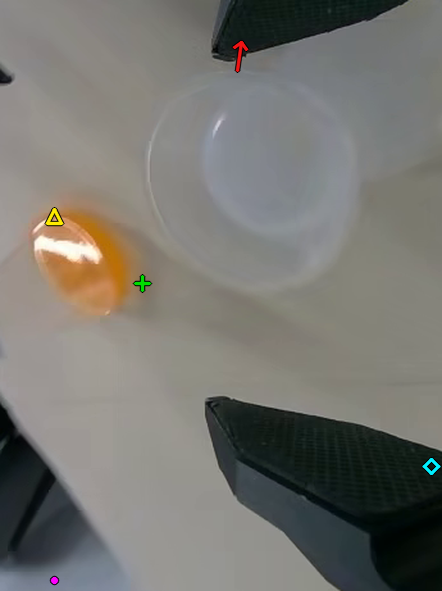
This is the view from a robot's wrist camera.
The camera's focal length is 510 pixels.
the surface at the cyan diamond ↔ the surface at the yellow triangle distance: 39.5 centimeters
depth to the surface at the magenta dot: 91.8 centimeters
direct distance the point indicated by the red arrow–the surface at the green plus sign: 33.9 centimeters
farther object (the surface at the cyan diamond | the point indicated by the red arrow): The point indicated by the red arrow
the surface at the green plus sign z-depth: 42.5 centimeters
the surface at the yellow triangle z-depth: 41.7 centimeters
